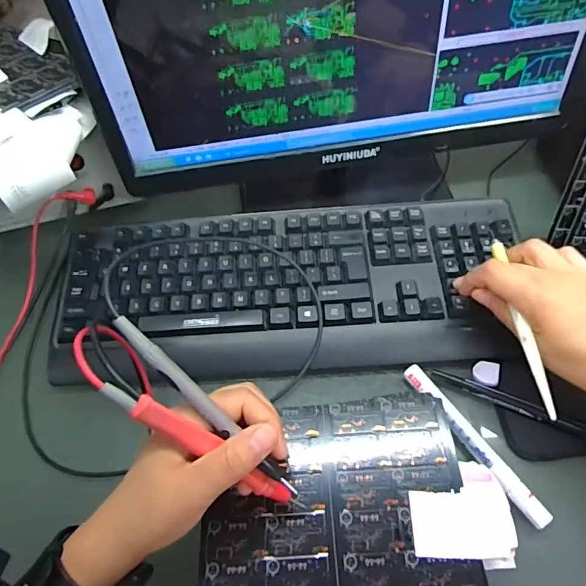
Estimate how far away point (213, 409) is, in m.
0.258
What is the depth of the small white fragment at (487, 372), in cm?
38.9
